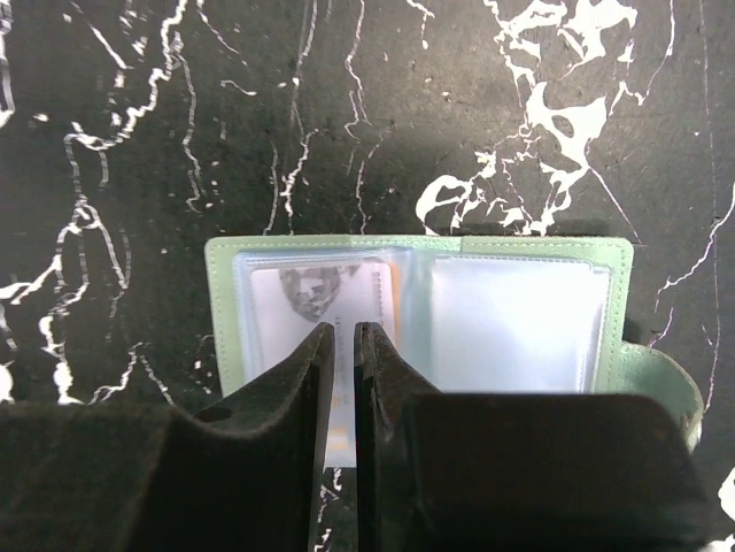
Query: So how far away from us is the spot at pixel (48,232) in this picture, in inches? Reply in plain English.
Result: The depth of the spot at pixel (48,232) is 7.6in.
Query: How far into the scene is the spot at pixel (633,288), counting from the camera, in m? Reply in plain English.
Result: The spot at pixel (633,288) lies at roughly 0.169m from the camera.
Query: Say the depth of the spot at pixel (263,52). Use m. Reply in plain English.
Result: The estimated depth of the spot at pixel (263,52) from the camera is 0.163m.
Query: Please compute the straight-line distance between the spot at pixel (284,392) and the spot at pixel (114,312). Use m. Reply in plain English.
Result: The distance of the spot at pixel (284,392) from the spot at pixel (114,312) is about 0.151m.
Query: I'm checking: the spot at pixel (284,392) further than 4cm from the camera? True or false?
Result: True.
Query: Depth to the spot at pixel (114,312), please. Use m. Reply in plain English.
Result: The range from the camera to the spot at pixel (114,312) is 0.200m.
